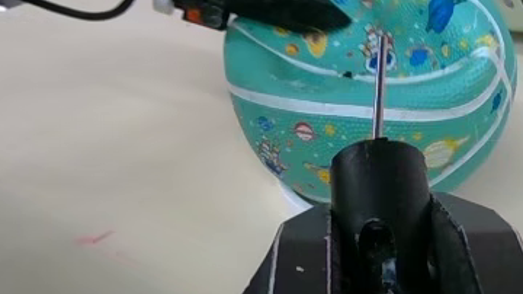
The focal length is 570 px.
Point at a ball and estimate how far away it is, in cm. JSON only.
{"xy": [301, 88], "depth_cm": 30.1}
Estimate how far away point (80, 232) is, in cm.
35.4
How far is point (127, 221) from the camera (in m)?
0.360
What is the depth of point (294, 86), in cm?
30.4
